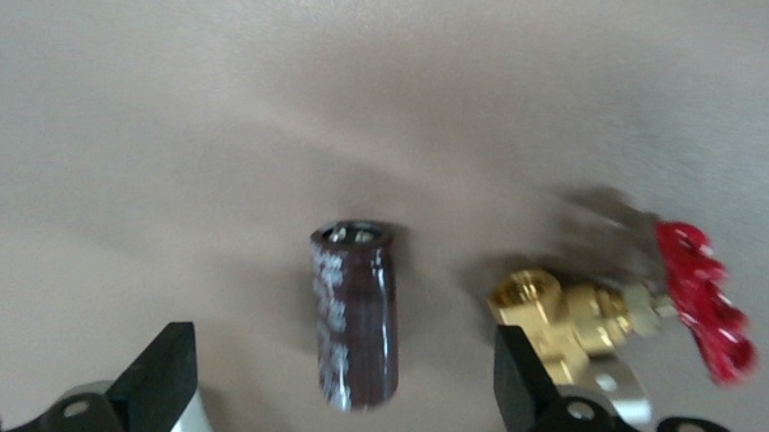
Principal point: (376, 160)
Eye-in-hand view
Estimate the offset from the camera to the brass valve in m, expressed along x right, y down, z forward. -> 0.067, 0.055, 0.168
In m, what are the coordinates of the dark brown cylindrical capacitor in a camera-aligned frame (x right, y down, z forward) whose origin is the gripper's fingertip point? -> 0.003, -0.023, 0.006
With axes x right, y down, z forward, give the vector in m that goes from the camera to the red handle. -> 0.097, 0.047, 0.143
